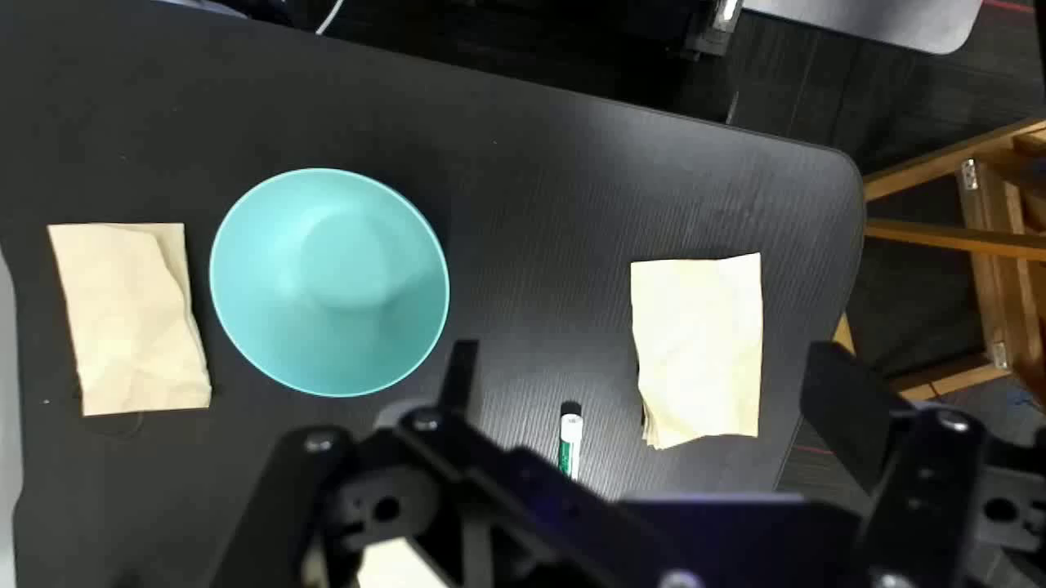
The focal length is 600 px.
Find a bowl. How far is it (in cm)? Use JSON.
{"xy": [328, 264], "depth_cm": 48.9}
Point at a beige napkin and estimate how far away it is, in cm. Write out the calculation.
Pixel: (121, 260)
Edge pixels: (115, 224), (146, 410)
Span in the image = sqrt((146 - 115)**2 + (410 - 224)**2) = 189 px
Real span ~ 16.2 cm
Distance from the camera = focal length * real span / span in the image = 600 * 16.2 / 189 = 51.4 cm
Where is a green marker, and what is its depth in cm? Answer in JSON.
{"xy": [572, 421], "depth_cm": 52.9}
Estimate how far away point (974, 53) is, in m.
1.22
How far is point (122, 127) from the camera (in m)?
0.47
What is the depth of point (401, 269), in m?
0.49
